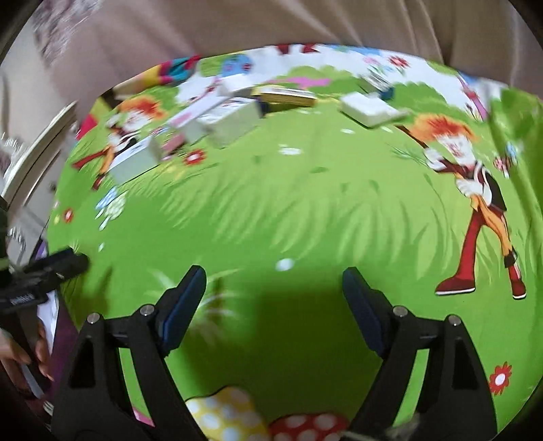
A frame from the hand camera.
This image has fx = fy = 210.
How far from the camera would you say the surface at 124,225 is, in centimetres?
21.2 centimetres
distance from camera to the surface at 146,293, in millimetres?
151 millimetres
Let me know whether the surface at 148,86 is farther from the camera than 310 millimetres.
Yep
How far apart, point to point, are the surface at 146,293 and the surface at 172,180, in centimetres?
14.3 centimetres
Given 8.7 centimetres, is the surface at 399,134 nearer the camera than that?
Nope
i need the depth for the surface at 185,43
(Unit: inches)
16.9 inches
